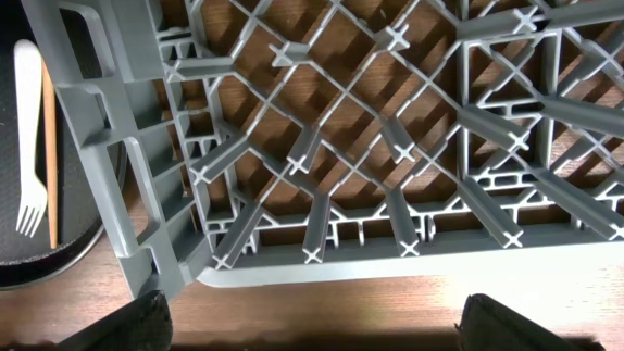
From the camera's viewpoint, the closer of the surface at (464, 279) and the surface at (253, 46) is the surface at (253, 46).
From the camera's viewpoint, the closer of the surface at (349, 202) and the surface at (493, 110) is the surface at (493, 110).
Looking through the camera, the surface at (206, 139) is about 26.6 centimeters away.
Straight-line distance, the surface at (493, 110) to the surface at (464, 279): 14.3 centimeters.
